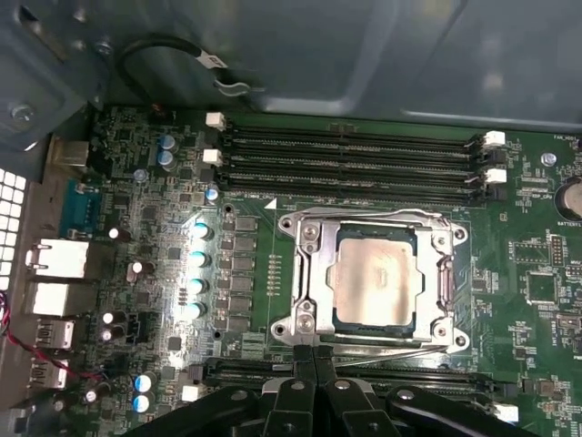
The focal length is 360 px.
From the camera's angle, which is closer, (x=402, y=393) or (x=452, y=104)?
(x=402, y=393)

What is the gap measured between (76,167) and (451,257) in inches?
7.68

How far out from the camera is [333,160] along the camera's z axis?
19.9cm

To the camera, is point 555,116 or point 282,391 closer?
point 282,391

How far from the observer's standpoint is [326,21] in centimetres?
13.7

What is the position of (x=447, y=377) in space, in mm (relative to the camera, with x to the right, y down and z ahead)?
(81, 78, 181)

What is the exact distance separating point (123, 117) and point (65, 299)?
0.10 metres

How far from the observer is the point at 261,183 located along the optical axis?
0.20 m

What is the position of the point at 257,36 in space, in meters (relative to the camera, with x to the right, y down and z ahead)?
(-0.013, -0.077, 0.149)

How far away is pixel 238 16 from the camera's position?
13.8 cm

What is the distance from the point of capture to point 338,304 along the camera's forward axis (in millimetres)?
182

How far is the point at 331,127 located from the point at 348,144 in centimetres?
1.4

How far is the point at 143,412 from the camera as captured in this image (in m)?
0.18

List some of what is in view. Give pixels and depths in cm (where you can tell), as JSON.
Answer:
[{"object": "cpu cover", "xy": [448, 273], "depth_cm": 18.6}, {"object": "thin wire locking lever", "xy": [393, 358]}]

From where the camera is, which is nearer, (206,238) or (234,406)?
(234,406)

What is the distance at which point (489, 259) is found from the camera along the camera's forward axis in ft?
0.64

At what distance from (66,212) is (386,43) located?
0.562 feet

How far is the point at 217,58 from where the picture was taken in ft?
0.53
